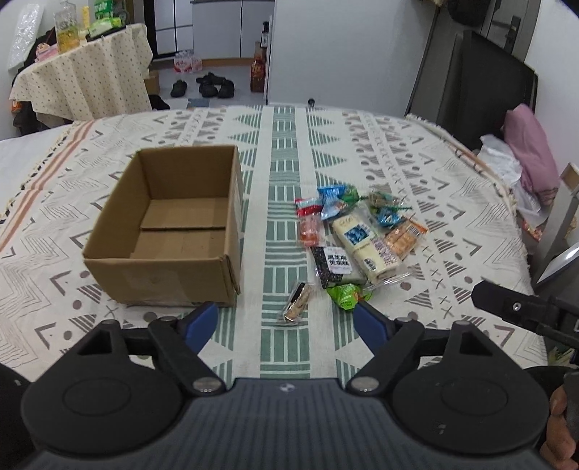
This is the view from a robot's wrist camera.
Distance of the point at (241, 147) from camera < 0.3m? Reply YES or NO. -> NO.
what is distance of the point at (430, 273) to the camera
In m, please. Just the number. -> 0.344
Please tell me the depth of the point at (88, 290) as seen from the camera. In m, please. Just the number. -> 0.283
I want to know how far the point at (266, 355) is from the camera. In m, please. Just the number. -> 0.267
i need the depth for the point at (240, 308)
In m, please. Just the number. -> 0.297
